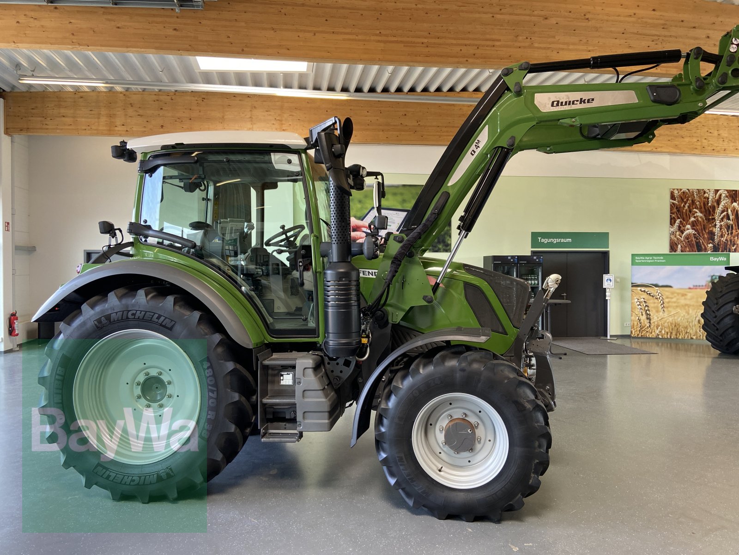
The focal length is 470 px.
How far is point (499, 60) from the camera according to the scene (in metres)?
6.22

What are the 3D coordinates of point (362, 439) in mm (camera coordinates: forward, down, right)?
(3939, 1357, -60)

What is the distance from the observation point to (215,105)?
29.1ft

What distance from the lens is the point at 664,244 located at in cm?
1033

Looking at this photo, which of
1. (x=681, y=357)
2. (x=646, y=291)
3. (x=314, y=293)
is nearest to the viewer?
(x=314, y=293)

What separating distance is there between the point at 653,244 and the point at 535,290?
3.21 metres

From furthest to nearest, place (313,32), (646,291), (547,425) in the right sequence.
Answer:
(646,291)
(313,32)
(547,425)

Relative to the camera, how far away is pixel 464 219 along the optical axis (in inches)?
119

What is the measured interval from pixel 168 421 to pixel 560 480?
8.39ft

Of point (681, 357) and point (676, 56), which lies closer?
point (676, 56)

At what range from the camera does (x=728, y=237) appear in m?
10.4

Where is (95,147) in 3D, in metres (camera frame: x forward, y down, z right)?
(9.20, -2.55, -5.36)

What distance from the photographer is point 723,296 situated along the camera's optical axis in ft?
24.4

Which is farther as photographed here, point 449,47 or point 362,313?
point 449,47

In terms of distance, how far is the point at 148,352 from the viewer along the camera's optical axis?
2979 mm

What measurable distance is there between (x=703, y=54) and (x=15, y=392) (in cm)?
693

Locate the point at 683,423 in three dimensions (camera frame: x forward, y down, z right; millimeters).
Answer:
(4273, 1325, 2855)

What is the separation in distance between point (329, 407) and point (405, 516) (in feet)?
2.45

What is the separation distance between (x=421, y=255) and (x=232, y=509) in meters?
1.95

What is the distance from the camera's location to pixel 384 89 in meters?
9.20

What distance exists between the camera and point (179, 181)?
3189 mm

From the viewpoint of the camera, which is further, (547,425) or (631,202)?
(631,202)

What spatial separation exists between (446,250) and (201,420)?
23.9 feet
